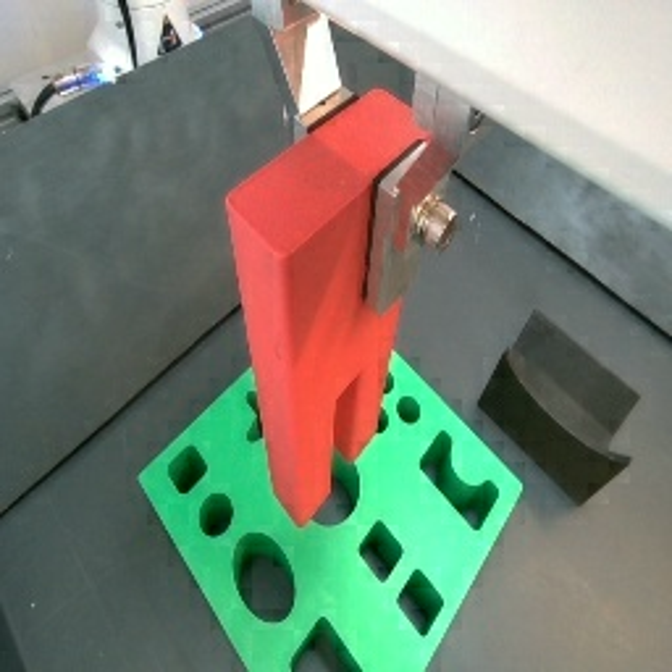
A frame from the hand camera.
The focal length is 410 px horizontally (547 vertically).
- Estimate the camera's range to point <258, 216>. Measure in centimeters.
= 11.3
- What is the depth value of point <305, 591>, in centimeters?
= 30.3
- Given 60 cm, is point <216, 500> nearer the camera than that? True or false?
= True
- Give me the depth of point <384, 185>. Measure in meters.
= 0.118
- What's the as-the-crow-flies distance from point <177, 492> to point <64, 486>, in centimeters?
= 13.1
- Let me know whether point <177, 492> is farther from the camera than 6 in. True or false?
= True
